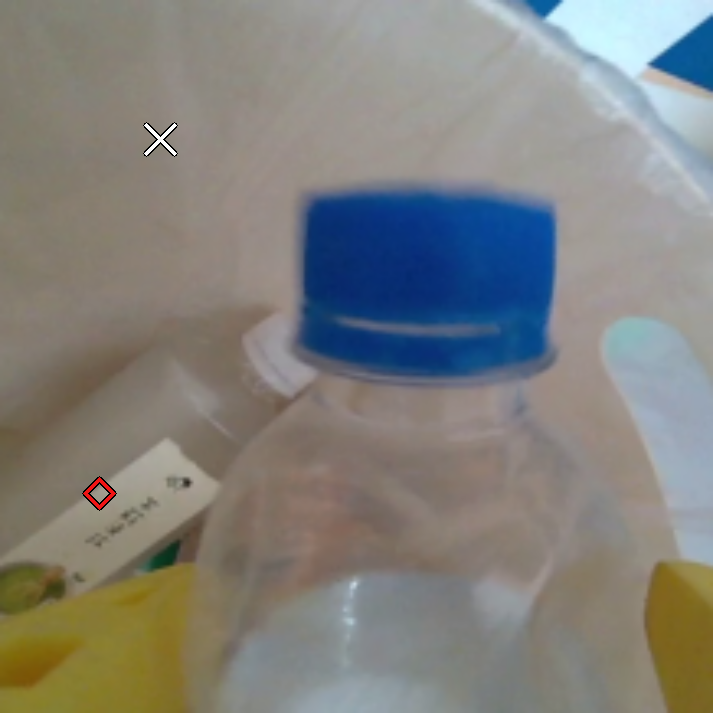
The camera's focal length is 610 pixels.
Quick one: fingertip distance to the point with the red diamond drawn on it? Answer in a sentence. The distance from the fingertips to the point with the red diamond drawn on it is 16.6 cm.
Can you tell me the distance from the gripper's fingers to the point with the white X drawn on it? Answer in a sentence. Measured at the fingertips, my distance to the point with the white X drawn on it is 11.1 cm.
